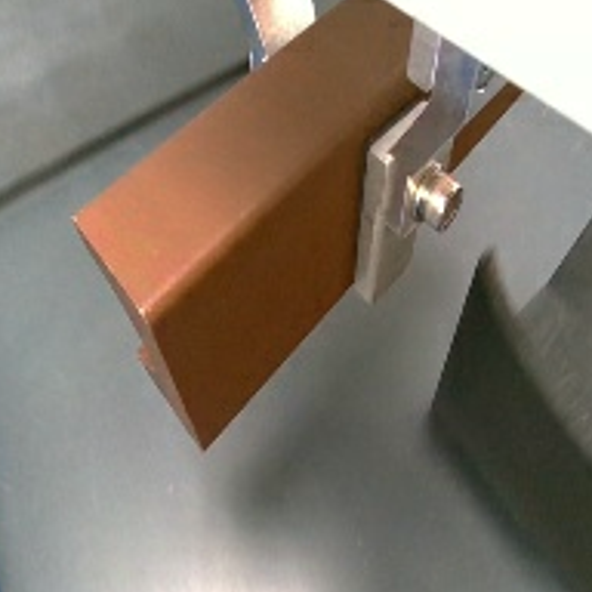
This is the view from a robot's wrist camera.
the spot at pixel (x=467, y=201) depth (from camera):
268 mm.
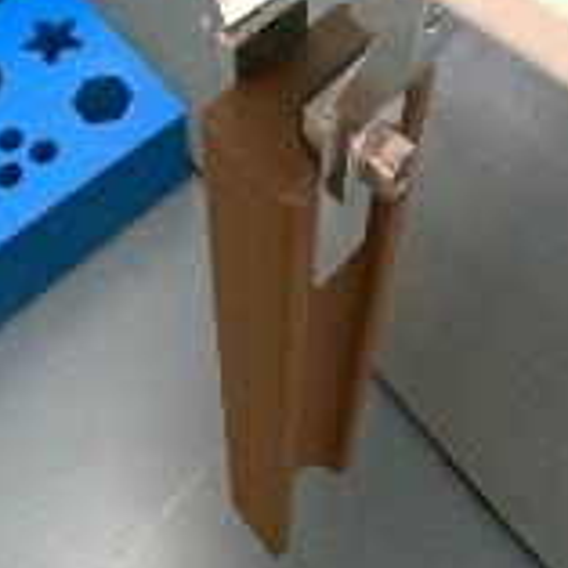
the spot at pixel (x=399, y=19) depth (from camera):
105 mm.
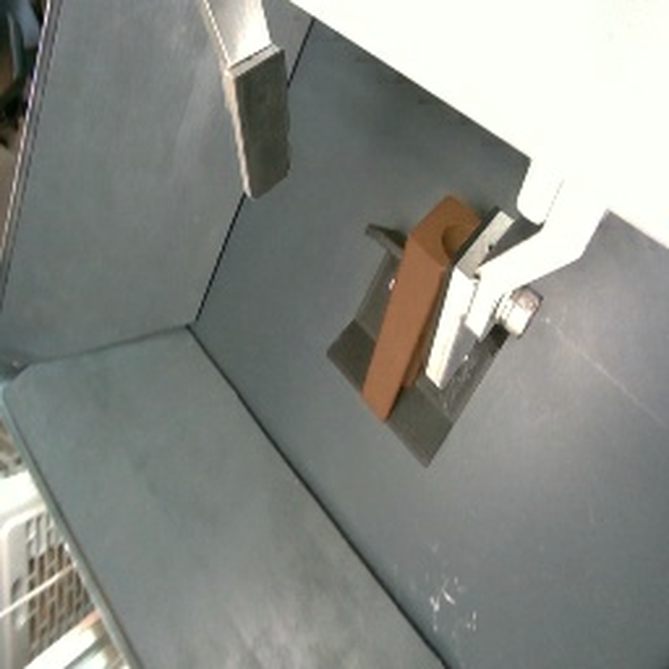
the spot at pixel (x=197, y=113) depth (from camera):
417 mm.
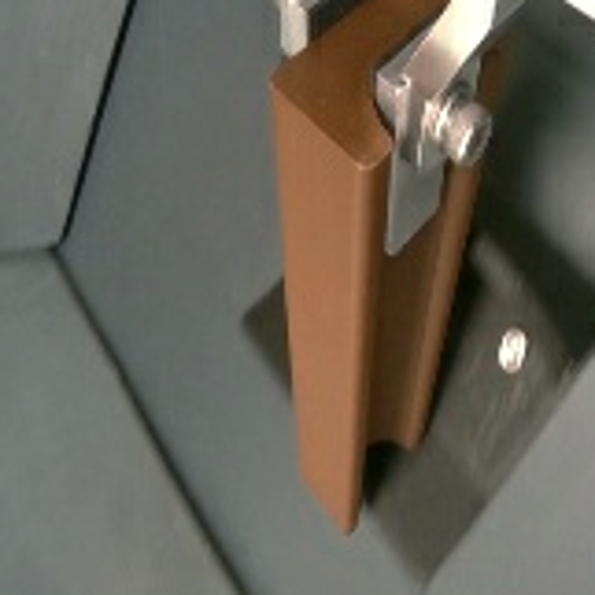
the spot at pixel (x=382, y=134) depth (from camera):
117 mm.
